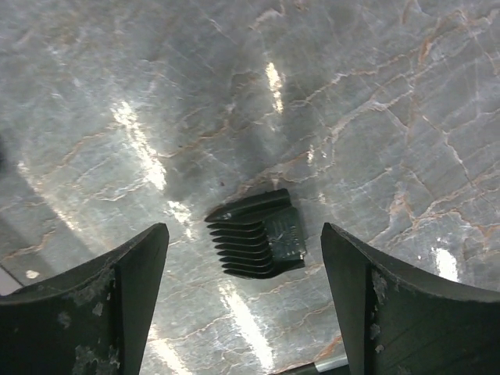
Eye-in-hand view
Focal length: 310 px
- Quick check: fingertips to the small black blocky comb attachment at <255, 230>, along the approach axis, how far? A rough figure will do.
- approximately 0.01 m
